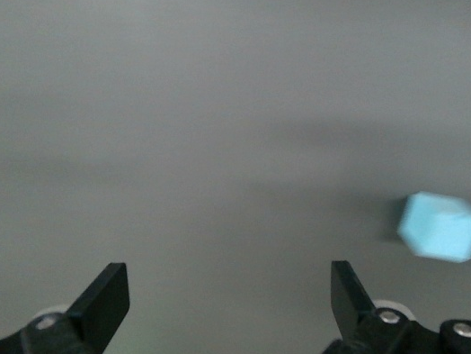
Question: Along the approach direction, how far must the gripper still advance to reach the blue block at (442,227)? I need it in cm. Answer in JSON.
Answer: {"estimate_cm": 23.9}

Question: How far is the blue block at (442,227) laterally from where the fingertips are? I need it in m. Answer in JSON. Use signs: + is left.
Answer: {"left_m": -0.233}

